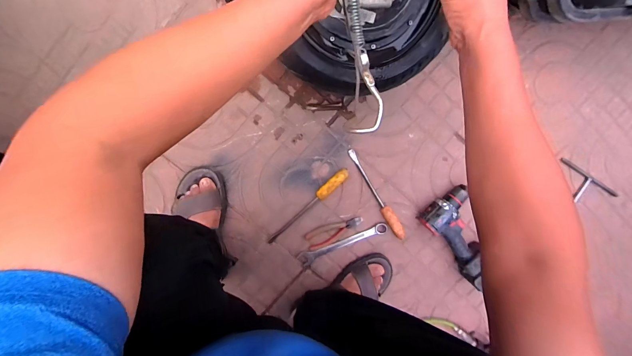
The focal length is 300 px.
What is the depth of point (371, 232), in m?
0.76
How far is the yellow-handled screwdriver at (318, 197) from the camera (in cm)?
72.4
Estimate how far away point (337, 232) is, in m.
0.74
